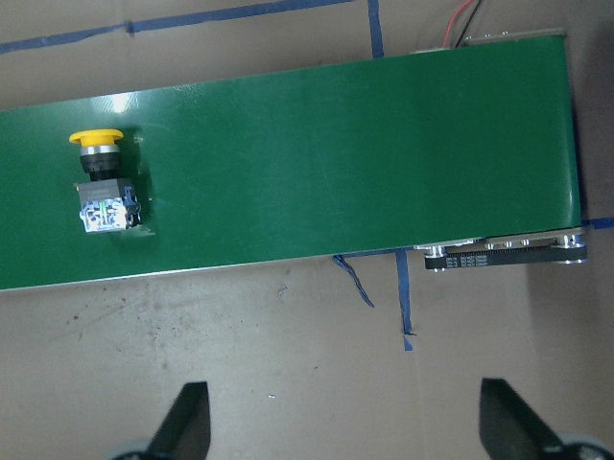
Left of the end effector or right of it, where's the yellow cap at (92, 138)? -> left
